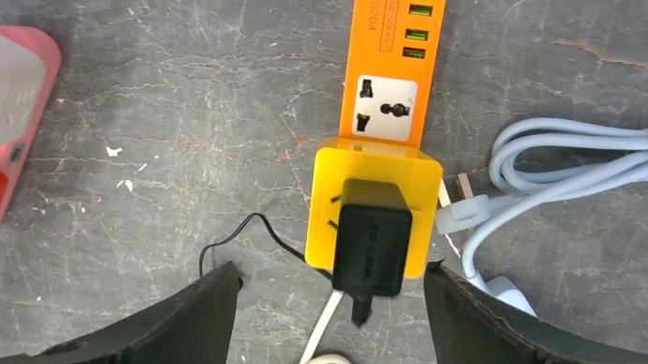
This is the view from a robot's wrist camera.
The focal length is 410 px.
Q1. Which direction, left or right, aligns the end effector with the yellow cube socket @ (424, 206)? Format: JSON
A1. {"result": "right"}

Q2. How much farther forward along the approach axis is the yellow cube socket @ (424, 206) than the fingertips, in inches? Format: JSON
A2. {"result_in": 1.8}

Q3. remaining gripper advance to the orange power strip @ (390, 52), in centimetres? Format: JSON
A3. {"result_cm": 13.6}

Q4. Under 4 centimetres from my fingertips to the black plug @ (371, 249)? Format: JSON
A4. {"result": true}

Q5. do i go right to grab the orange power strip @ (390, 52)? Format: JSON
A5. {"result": true}

